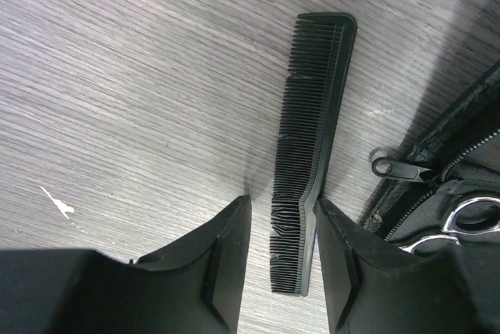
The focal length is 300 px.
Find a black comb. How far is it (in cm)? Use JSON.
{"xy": [323, 36], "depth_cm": 10.5}
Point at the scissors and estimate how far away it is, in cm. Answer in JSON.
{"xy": [454, 229], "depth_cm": 14.4}
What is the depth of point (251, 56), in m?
0.11
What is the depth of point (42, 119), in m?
0.13
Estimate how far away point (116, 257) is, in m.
0.19
